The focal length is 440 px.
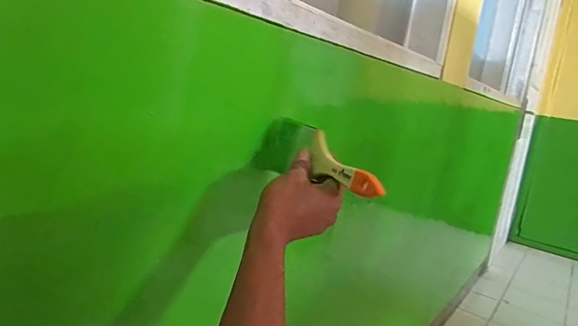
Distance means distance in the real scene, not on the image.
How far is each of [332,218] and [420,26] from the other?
948 millimetres

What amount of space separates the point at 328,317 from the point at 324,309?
0.027 meters

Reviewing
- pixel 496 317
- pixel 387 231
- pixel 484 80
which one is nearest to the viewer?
pixel 387 231

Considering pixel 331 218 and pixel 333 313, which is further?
pixel 333 313

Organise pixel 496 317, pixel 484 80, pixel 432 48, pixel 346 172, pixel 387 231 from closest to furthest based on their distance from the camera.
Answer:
pixel 346 172 < pixel 432 48 < pixel 387 231 < pixel 484 80 < pixel 496 317

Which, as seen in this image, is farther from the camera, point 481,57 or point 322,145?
point 481,57

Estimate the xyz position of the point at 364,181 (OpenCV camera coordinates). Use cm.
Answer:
(8.0, 2.0, 47.7)

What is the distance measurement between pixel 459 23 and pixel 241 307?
4.520ft

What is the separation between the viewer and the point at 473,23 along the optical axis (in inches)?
58.01

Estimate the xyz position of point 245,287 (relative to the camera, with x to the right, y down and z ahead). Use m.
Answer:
(-0.041, 0.119, 0.421)

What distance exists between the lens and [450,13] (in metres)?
1.225

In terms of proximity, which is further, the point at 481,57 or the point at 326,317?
the point at 481,57

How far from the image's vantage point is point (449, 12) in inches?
48.18

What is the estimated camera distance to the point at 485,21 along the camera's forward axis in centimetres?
231.4

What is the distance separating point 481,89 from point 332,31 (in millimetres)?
1234

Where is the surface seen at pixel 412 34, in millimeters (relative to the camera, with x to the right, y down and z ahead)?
(358, -370, 1298)

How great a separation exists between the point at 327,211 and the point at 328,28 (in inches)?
14.13

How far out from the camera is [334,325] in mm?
1357

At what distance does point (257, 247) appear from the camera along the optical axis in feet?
1.462

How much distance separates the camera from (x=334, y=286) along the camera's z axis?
1.388 metres

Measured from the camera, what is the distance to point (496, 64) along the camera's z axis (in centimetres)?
219.8

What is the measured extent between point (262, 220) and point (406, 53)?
71.6cm

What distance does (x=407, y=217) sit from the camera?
58.09 inches
